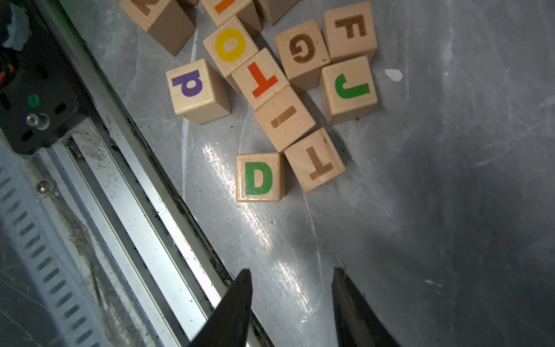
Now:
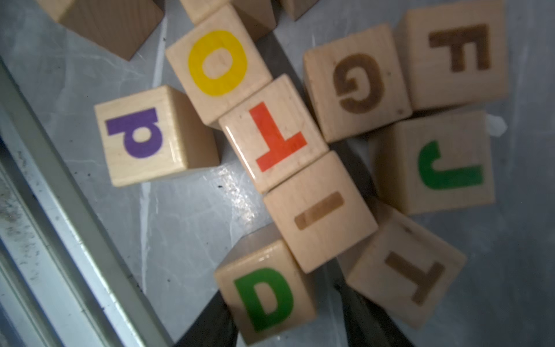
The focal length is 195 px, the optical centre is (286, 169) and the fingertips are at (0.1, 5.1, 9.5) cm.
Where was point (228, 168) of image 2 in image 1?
[236, 115]
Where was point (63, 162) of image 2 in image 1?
[133, 121]
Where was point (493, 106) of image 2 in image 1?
[392, 63]
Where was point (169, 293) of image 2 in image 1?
[200, 199]
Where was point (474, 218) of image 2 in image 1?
[389, 131]
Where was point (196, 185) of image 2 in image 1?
[217, 127]
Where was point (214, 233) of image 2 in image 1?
[229, 157]
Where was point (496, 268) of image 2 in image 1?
[406, 162]
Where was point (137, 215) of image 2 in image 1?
[179, 150]
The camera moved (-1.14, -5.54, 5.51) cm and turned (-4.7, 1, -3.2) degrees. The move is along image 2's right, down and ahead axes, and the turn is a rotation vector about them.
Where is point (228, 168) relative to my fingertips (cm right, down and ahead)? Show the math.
Same point in image 1: (236, 115)
Lens distortion: small, but non-square pixels can throw off triangulation
Depth by eye ≈ 9.8 cm
Right of the camera = (x − centre x) × depth ÷ focal length = (228 − 286) × 9.8 ÷ 195 = -2.9 cm
Down from the camera = (y − centre y) × depth ÷ focal length = (168 − 169) × 9.8 ÷ 195 = -0.1 cm
Offset = (right, down, depth) − fingertips = (-2.9, -0.1, 9.8) − (0.1, 5.1, 9.5) = (-3.0, -5.2, 0.3) cm
Between the fingers? no
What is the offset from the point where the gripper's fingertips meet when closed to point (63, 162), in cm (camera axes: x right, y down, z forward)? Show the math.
Same point in image 1: (133, 121)
Lens distortion: small
Corrected for the turn = (133, 121) rotated by (4.7, -1, 3.2) degrees = (127, 94)
Parallax in y = 94 − 162 = -68 px
Pixels from centre = 94 − 169 = -75 px
Depth = (focal length × move down − pixels from centre × move ahead) ÷ parallax = (195 × (-5.54) − (-75) × 5.51) ÷ (-68) = (-1080.3 − (-413.25)) ÷ (-68) = -667.05 ÷ (-68) = 9.8 cm
Right of the camera = (x − centre x) × depth ÷ focal length = (63 − 286) × 9.8 ÷ 195 = -11.2 cm
Down from the camera = (y − centre y) × depth ÷ focal length = (162 − 169) × 9.8 ÷ 195 = -0.4 cm
Offset = (right, down, depth) − fingertips = (-11.2, -0.4, 9.8) − (0.1, 5.1, 9.5) = (-11.3, -5.5, 0.3) cm
Between the fingers? no
